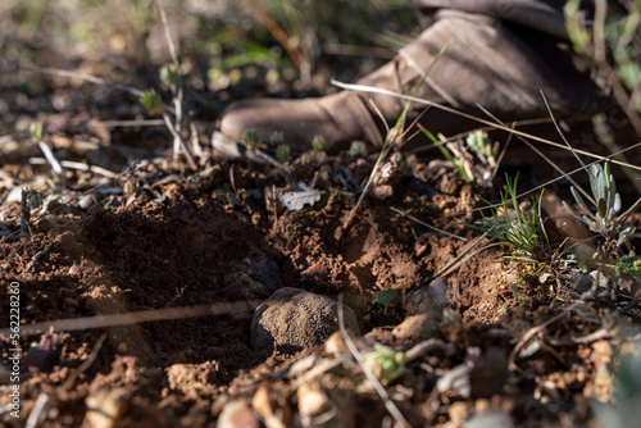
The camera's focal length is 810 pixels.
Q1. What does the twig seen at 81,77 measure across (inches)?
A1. 0.2

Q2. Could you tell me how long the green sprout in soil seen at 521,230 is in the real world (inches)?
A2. 2.2

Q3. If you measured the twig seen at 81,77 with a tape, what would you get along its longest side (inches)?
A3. 3.5

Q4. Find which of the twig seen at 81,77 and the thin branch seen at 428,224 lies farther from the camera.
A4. twig

